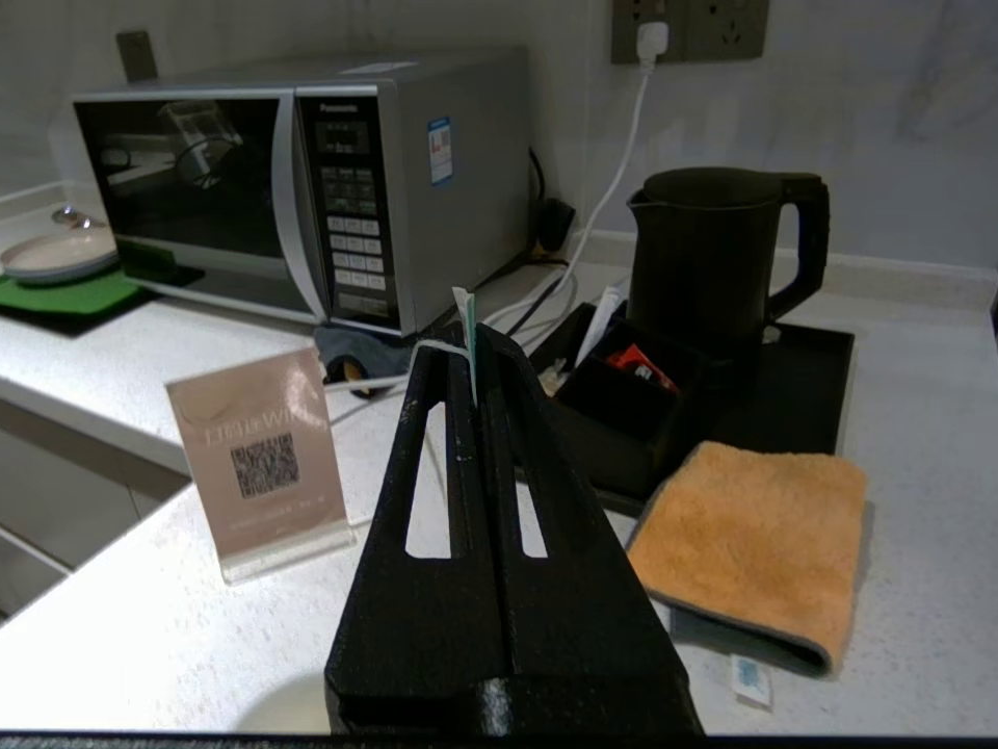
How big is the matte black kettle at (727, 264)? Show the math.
True size ≈ 19.0 cm
Opposite edges: (633, 264), (824, 264)
Apparent size = 824 − 633 = 191 px
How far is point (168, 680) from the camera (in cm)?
41.7
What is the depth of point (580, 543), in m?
0.086
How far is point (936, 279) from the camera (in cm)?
74.8
